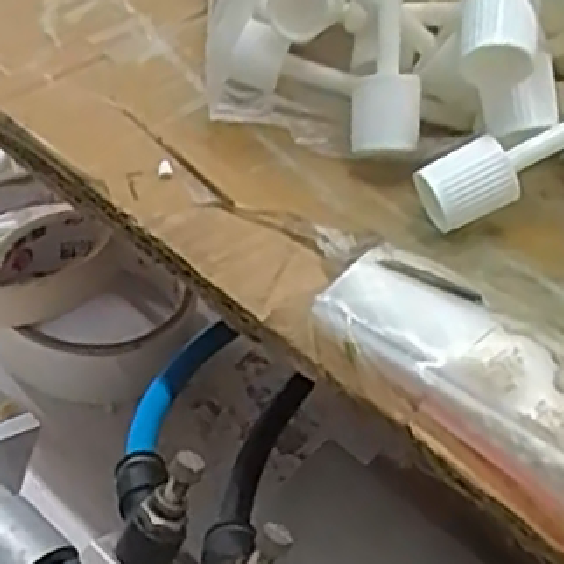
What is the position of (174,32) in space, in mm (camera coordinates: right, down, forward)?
(-37, -83, 337)

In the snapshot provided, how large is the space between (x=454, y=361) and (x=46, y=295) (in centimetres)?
19.5

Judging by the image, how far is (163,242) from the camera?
10.33 inches

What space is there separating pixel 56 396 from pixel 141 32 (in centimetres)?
14.2

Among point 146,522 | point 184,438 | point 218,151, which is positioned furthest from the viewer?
point 184,438

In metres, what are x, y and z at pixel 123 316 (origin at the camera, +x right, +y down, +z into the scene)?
(-0.071, 0.015, 0.436)

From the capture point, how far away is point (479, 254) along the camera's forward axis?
0.872 ft

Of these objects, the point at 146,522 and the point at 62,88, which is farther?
the point at 62,88

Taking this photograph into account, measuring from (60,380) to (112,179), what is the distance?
5.07 inches

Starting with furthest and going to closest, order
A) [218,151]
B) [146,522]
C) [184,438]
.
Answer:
[184,438], [218,151], [146,522]

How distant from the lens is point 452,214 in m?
0.265

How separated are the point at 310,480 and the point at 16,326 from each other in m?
0.139

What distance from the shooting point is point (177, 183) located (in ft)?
0.914

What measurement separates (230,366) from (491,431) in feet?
0.690

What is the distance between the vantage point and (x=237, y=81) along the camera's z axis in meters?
0.291

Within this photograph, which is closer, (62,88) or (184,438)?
(62,88)

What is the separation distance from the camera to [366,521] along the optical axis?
29.5cm

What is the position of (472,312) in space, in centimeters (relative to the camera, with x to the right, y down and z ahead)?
(4.2, 0.7, 23.2)

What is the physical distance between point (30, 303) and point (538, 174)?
0.187m

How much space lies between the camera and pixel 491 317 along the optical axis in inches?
9.10

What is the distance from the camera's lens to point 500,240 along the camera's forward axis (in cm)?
27.1

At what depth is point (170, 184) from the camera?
278 mm

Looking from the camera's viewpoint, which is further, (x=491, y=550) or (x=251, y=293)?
(x=491, y=550)
